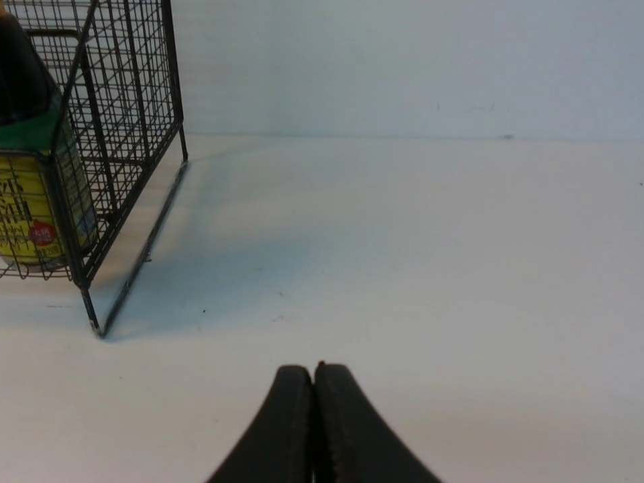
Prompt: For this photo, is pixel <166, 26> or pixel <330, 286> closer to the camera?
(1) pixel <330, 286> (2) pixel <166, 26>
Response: (1) pixel <330, 286>

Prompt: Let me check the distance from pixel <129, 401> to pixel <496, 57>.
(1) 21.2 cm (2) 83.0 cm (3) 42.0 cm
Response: (3) 42.0 cm

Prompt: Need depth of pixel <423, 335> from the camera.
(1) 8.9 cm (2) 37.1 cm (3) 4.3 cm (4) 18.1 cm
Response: (2) 37.1 cm

